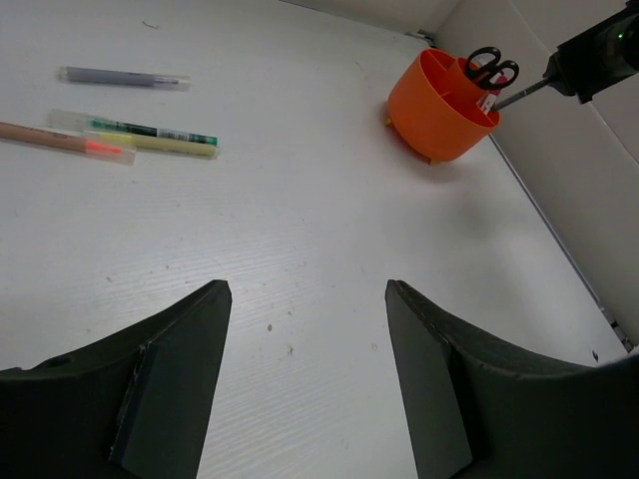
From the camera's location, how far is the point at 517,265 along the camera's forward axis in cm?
57.4

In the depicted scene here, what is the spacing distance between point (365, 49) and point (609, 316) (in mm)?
624

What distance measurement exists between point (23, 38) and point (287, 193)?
10.94 inches

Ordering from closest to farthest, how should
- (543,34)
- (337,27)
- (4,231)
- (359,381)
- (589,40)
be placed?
(4,231) → (359,381) → (589,40) → (337,27) → (543,34)

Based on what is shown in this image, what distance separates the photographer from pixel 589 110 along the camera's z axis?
667 mm

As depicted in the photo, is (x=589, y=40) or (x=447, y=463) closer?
(x=447, y=463)

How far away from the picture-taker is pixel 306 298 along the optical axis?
1.204 feet

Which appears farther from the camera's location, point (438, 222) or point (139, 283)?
point (438, 222)

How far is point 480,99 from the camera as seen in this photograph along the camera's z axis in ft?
1.741

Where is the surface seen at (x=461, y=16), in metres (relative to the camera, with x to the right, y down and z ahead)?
(0.296, -0.486, 0.822)

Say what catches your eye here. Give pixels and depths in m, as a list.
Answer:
- pink pen (66, 140): 0.317 m
- green-yellow marker (150, 133): 0.362 m
- dark grey stick (125, 77): 0.378 m

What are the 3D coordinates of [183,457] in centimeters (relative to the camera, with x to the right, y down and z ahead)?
(-3.6, 5.6, 10.1)

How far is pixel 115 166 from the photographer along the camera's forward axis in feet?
1.104

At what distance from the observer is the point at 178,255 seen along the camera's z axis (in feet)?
1.068

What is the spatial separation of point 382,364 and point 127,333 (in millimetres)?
313

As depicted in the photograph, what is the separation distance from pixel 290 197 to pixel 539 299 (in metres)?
0.397

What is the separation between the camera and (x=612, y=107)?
64.1cm

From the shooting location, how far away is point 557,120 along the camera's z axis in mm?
708
